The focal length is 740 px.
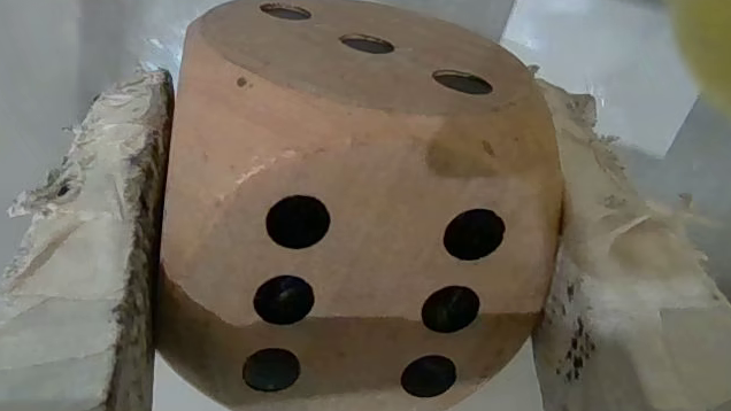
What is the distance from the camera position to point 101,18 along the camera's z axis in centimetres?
18.5

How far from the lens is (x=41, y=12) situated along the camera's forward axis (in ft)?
0.615

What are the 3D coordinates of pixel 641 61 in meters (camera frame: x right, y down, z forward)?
(0.058, -0.031, 0.162)

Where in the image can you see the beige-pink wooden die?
(356, 218)

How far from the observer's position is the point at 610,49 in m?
0.162

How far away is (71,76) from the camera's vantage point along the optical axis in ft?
0.645

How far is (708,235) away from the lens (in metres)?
0.182

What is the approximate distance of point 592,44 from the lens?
0.162m

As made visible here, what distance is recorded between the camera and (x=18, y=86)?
203 mm

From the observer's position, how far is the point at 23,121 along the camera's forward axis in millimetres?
209

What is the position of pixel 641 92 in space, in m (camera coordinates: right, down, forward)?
(0.059, -0.025, 0.166)
